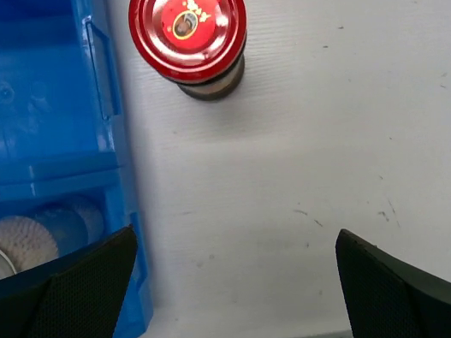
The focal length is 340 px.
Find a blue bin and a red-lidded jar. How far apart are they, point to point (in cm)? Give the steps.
Blue bin: pixel (52, 142), depth ≈ 32.4 cm
Red-lidded jar: pixel (189, 31), depth ≈ 18.7 cm
Offset across the image ≈ 16.3 cm
Depth offset = 32.4 - 18.7 = 13.7 cm
Straight-line distance = √(offset across the image² + depth offset²) = √(16.3² + 13.7²) = 21.3 cm
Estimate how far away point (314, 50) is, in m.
0.32
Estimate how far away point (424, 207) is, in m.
0.35
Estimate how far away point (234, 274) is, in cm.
35.7
